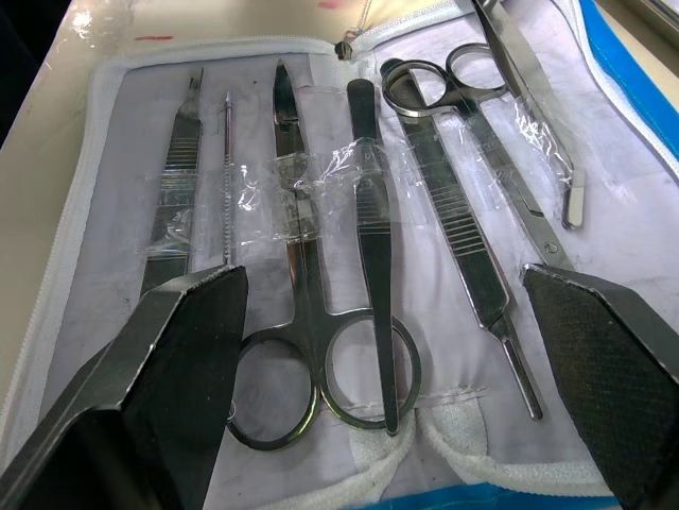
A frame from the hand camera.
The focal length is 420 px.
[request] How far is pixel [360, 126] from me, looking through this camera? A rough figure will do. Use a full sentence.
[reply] In camera coordinates, pixel [360, 126] has a depth of 13 centimeters.
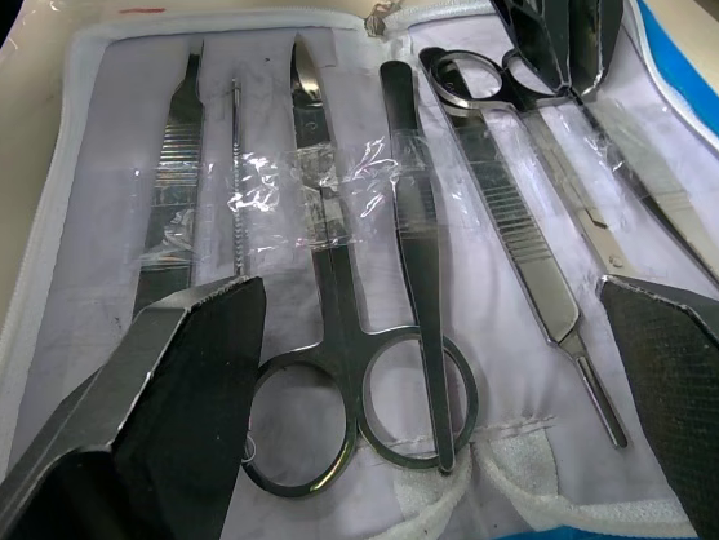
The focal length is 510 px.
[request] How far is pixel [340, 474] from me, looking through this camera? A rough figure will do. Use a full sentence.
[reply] In camera coordinates, pixel [340, 474] has a depth of 9 centimeters.
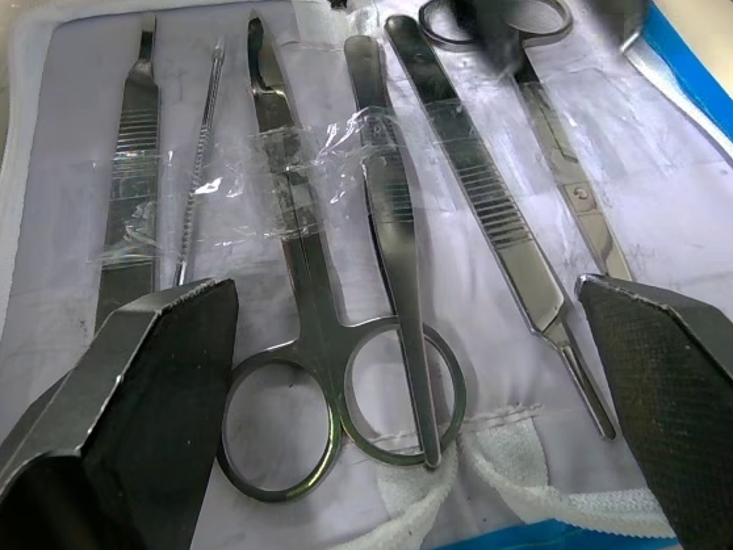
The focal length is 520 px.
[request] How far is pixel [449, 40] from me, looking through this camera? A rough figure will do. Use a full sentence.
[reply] In camera coordinates, pixel [449, 40] has a depth of 15 centimeters.
